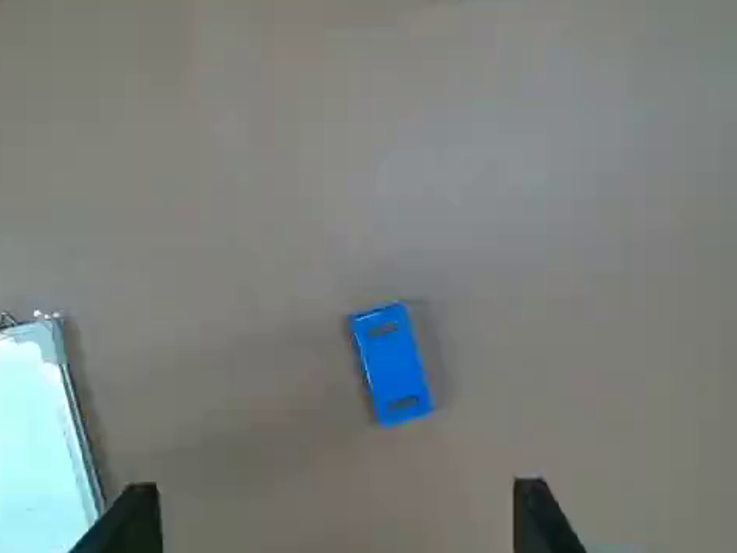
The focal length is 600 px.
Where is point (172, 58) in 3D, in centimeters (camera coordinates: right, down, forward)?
(-19.0, -21.2, 58.1)

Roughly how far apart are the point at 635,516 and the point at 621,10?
0.491m

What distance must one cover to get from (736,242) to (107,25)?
0.643 meters

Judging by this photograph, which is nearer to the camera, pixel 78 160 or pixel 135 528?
pixel 135 528

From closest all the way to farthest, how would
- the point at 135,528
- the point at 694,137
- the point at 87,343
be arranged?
the point at 135,528 < the point at 694,137 < the point at 87,343

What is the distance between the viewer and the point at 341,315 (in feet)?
1.934

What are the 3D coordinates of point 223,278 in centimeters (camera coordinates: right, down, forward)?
(-14.3, 0.1, 59.3)

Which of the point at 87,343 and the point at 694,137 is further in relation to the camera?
the point at 87,343

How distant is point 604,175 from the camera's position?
569mm

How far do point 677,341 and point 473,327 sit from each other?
0.651 feet

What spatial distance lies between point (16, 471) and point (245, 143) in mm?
406

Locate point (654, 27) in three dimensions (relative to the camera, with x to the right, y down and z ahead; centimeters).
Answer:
(27.0, -23.6, 55.8)

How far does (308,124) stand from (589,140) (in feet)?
0.882

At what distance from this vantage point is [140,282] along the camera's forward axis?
59.7cm

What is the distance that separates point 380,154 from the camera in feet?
1.896

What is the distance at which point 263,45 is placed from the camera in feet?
1.891

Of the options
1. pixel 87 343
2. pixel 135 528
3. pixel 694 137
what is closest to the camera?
pixel 135 528

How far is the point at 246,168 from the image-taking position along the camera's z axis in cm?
58.5

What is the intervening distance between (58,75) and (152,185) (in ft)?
0.467

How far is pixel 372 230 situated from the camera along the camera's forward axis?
0.583 m

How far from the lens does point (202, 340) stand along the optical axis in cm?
59.8

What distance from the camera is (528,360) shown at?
58.4 centimetres

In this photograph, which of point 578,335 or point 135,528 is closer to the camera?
point 135,528
